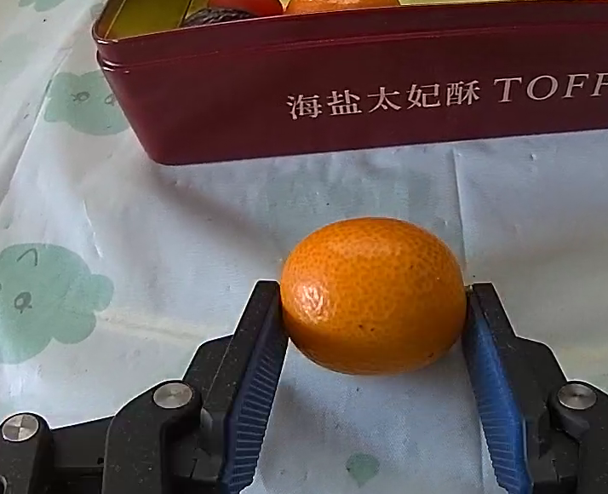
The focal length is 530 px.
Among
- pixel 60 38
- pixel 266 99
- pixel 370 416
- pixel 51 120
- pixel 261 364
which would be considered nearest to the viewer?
pixel 261 364

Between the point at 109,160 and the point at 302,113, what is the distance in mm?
78

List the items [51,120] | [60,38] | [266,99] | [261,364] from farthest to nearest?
[60,38] → [51,120] → [266,99] → [261,364]

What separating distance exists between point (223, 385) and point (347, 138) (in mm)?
97

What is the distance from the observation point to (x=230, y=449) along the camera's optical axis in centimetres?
7.8

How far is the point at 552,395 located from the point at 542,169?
9.1 cm

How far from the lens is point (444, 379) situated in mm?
122

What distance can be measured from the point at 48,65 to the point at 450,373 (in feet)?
0.734

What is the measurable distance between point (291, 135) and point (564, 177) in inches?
3.39

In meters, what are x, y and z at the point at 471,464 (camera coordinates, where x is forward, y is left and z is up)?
(0.110, -0.037, -0.052)

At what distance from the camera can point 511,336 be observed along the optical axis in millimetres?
95

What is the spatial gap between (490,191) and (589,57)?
5.0cm

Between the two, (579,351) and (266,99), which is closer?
(579,351)

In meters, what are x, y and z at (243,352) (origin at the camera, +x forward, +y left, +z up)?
(0.097, 0.012, -0.020)

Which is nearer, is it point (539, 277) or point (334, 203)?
point (539, 277)

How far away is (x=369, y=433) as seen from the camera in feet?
0.389

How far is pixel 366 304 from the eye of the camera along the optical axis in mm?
103

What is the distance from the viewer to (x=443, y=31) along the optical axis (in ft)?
0.408

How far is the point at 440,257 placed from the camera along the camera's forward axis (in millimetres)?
108

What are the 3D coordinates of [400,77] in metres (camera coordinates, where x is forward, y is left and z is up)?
(0.139, -0.027, 0.047)

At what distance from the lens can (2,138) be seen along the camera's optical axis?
7.96 inches

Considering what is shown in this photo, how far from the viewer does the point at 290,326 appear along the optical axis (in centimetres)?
11.3

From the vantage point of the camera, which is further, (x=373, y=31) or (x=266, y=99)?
(x=266, y=99)
